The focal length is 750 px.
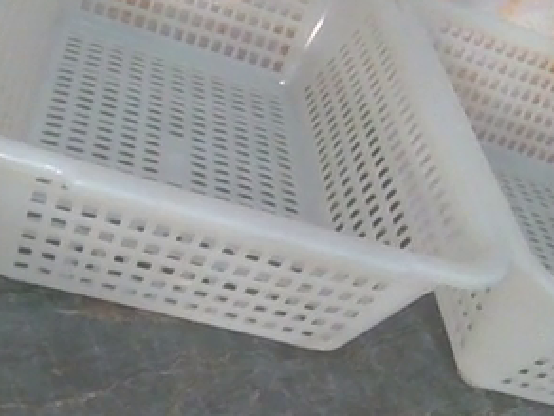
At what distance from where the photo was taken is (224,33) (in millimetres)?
587

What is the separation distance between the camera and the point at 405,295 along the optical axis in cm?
34.7

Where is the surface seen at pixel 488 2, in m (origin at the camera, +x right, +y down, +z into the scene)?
(0.167, -0.163, 0.627)

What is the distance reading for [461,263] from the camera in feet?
1.078

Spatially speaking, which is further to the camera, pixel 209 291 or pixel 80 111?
pixel 80 111

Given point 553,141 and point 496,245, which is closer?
point 496,245

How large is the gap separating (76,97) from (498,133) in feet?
1.205

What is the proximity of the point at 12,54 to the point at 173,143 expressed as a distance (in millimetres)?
123

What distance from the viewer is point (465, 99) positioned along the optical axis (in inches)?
25.43

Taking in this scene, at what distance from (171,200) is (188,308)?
9.9 cm

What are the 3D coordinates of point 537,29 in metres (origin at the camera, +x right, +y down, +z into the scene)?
(0.212, -0.145, 0.645)

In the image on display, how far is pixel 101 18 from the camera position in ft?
1.845

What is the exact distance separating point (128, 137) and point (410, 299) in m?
0.217

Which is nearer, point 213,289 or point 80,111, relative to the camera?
point 213,289

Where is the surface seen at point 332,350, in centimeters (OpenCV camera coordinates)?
(3.0, 7.9, 41.2)

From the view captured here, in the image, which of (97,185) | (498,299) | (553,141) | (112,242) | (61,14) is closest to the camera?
(97,185)

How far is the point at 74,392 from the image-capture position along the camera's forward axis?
0.322 meters

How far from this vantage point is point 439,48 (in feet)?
2.044

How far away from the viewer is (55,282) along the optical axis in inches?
13.57

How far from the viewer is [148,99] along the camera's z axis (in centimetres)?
51.8

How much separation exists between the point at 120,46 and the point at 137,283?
0.889ft

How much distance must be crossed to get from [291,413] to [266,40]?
32.6 cm

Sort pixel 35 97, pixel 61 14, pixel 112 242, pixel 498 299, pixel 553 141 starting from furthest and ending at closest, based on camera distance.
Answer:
pixel 553 141 → pixel 61 14 → pixel 35 97 → pixel 498 299 → pixel 112 242
